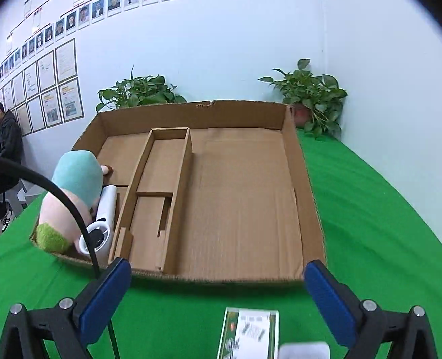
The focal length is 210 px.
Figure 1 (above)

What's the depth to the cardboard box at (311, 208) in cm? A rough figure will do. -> 28
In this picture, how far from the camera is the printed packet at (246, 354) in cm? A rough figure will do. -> 15
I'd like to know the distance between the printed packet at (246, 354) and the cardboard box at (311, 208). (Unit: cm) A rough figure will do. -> 21
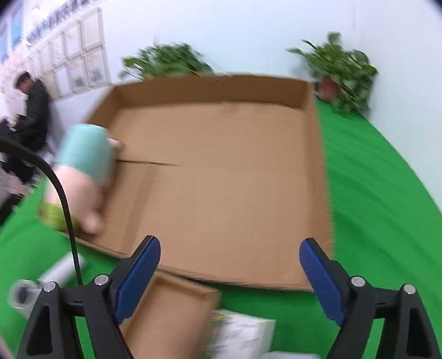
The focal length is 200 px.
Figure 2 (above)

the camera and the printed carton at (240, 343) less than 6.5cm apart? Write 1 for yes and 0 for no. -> 0
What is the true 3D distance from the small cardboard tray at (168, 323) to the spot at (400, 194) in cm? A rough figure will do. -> 53
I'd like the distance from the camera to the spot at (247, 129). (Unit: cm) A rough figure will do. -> 37
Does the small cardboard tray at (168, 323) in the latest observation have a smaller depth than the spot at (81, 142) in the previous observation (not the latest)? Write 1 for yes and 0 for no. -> 1
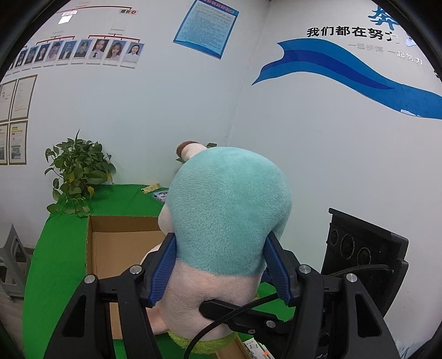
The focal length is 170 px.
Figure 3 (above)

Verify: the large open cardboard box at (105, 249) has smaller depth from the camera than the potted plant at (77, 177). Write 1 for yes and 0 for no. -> 1
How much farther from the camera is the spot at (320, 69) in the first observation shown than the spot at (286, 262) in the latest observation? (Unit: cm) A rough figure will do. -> 97
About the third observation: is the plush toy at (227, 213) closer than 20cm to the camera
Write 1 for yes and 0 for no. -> 1
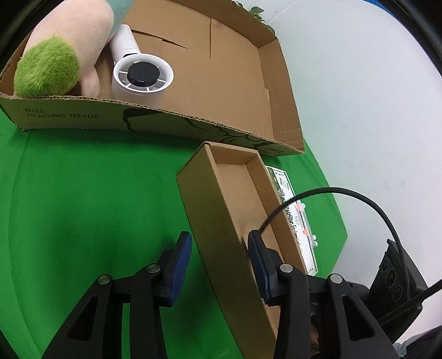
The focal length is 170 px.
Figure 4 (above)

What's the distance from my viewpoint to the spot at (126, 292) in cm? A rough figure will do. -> 6
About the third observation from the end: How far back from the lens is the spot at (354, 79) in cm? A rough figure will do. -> 71
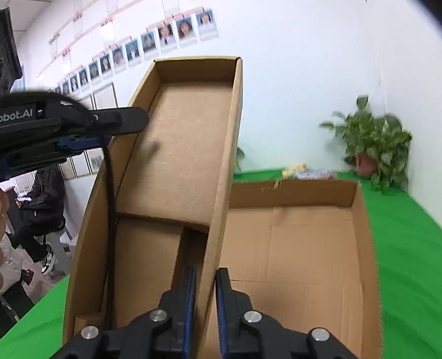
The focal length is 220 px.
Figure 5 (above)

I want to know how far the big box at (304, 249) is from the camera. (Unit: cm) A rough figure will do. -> 36
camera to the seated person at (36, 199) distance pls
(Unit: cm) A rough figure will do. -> 161
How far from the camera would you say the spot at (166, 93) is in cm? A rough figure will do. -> 21
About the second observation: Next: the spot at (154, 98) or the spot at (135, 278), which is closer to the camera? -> spot at (135, 278)
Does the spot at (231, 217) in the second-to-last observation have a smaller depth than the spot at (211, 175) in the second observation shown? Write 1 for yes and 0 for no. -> 1
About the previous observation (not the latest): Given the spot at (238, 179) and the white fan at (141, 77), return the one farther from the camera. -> spot at (238, 179)
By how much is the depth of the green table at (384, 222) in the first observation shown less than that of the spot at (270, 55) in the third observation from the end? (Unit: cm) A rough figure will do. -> 67
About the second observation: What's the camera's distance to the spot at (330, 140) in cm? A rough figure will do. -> 54
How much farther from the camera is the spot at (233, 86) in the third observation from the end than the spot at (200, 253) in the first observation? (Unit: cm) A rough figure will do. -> 93
